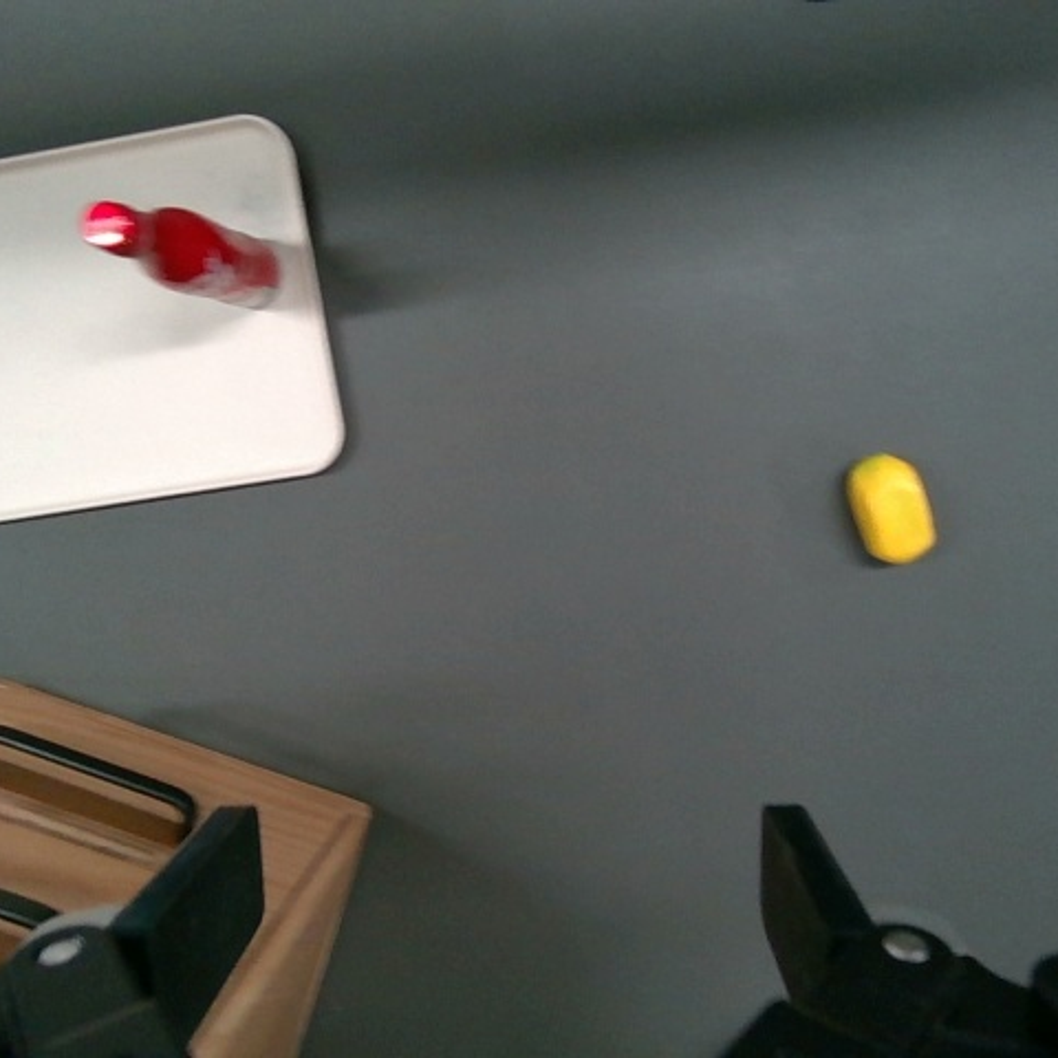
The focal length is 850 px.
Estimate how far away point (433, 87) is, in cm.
61.3
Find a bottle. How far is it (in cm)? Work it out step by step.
Location: (195, 254)
Edge pixels: (165, 286), (195, 215)
Size in pixels = sqrt((195 - 165)**2 + (286 - 215)**2) = 77 px
Physical size ~ 4.8 cm
Depth = focal length * physical size / size in pixels = 850 * 4.8 / 77 = 53.0 cm
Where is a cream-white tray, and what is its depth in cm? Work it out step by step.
Location: (31, 380)
Edge pixels: (50, 154), (113, 503)
Size in pixels = sqrt((113 - 50)**2 + (503 - 154)**2) = 355 px
Physical size ~ 26.7 cm
Depth = focal length * physical size / size in pixels = 850 * 26.7 / 355 = 63.9 cm
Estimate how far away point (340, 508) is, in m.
0.663
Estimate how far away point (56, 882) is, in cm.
49.8
